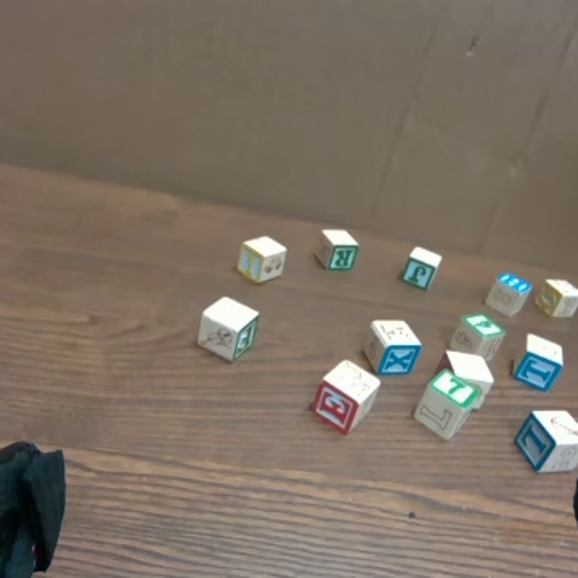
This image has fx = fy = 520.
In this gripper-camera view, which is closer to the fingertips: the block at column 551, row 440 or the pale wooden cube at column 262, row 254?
The block
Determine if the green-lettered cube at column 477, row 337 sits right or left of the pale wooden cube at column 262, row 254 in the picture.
Right
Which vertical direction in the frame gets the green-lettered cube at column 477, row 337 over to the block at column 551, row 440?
Down
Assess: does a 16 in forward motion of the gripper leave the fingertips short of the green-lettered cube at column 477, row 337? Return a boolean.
False
